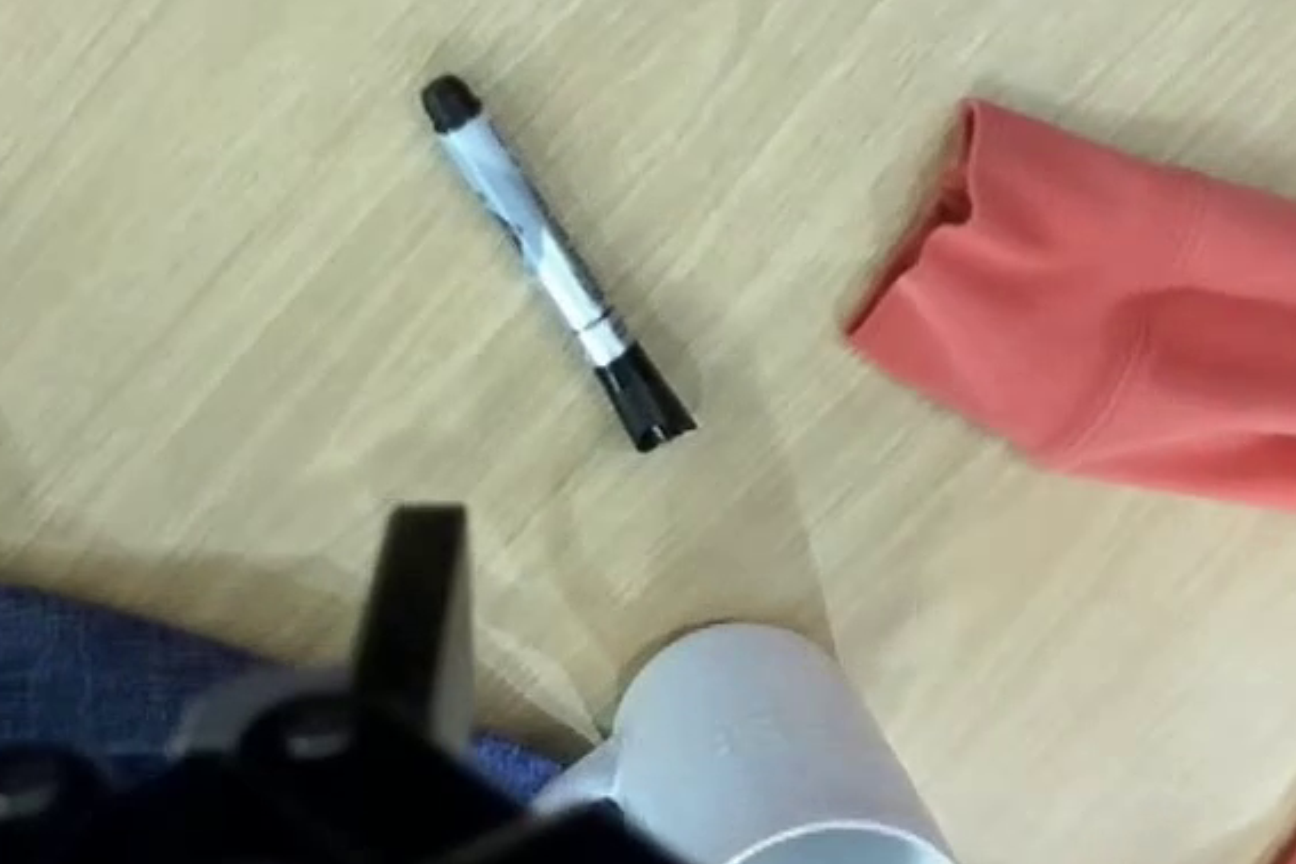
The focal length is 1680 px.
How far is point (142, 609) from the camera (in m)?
0.528
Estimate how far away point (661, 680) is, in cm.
54.1
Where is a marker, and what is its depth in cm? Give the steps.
Position in the image: (556, 264)
Endpoints: (434, 81), (667, 439)
Span in pixels = √((667 - 434)² + (439 - 81)²) = 427 px
Real span ≈ 13.1 cm
Distance from the camera = focal length · real span / span in pixels = 1680 · 13.1 / 427 = 51.5 cm
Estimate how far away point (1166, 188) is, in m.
0.515
